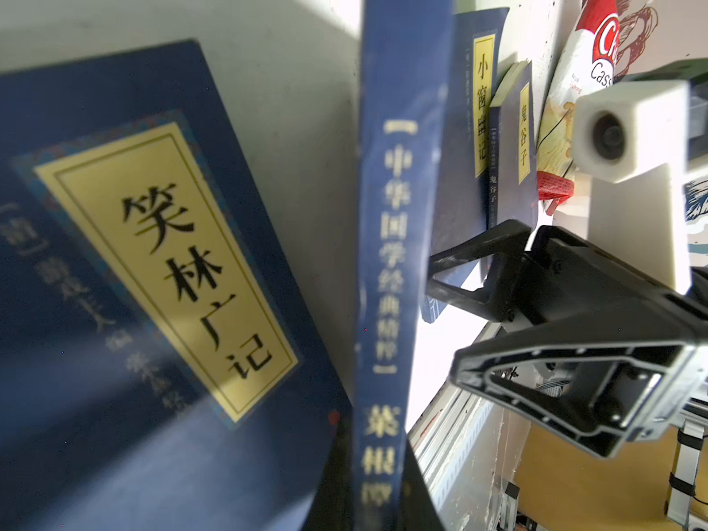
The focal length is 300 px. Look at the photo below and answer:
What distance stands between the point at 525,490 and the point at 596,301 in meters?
1.30

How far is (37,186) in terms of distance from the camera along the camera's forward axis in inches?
2.59

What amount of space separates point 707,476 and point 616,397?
88.4 cm

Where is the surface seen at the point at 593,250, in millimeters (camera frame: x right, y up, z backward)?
(131, 8, -157)

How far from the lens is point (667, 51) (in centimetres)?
46.5

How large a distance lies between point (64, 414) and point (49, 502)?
21mm

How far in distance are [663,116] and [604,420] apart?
113mm

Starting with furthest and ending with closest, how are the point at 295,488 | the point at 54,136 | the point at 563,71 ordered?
the point at 563,71
the point at 295,488
the point at 54,136

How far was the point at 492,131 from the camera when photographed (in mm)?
228

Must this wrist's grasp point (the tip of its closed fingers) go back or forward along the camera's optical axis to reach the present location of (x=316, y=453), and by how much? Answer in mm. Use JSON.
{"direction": "forward", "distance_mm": 49}

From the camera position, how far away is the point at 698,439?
591 millimetres

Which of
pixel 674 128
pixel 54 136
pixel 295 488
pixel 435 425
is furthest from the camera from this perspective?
pixel 435 425

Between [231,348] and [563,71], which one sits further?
[563,71]

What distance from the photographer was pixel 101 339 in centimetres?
7.9

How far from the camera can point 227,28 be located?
0.10 metres

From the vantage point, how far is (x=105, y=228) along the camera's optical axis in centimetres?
7.5

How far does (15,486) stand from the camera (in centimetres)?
7.4

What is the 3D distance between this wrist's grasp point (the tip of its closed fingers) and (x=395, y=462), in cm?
3.8

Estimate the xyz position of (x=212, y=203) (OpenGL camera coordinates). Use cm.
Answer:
(-4.2, 1.7, -9.0)

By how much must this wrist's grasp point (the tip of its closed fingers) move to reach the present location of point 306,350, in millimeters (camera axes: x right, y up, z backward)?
(-24, 16, -33)

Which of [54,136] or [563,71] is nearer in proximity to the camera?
[54,136]

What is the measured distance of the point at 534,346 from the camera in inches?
4.39

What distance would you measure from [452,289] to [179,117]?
163 mm

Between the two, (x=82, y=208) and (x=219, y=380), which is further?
(x=219, y=380)

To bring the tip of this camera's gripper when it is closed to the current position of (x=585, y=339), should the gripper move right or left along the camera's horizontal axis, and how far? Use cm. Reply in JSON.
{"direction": "right", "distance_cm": 8.3}

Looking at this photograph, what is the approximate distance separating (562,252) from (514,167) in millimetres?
172

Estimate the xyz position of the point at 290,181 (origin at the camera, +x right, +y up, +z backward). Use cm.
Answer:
(-2.6, 3.2, -12.3)
